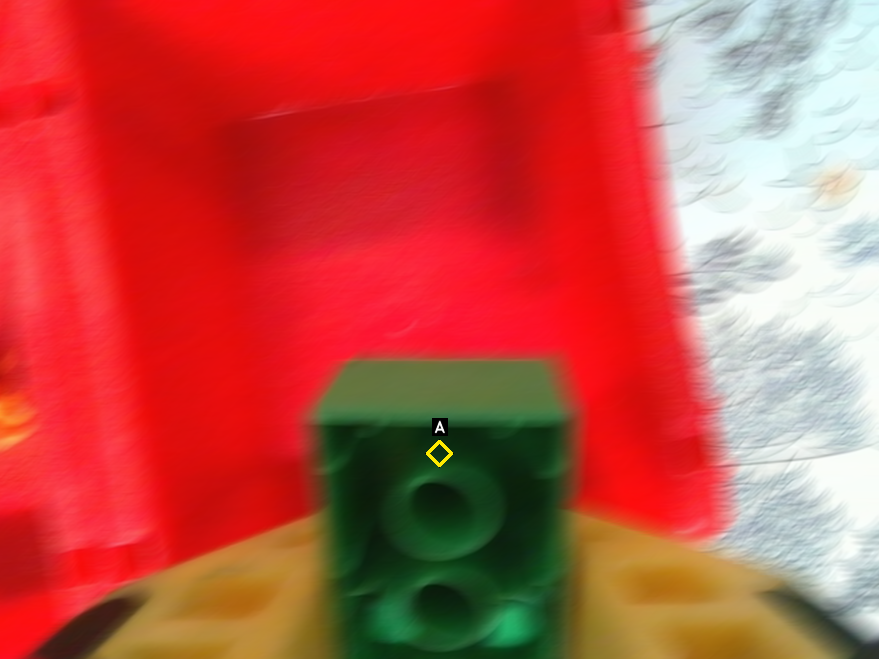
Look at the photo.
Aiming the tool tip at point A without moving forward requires 0.2 cm left and 2.8 cm up.
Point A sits 6.9 cm from the camera.
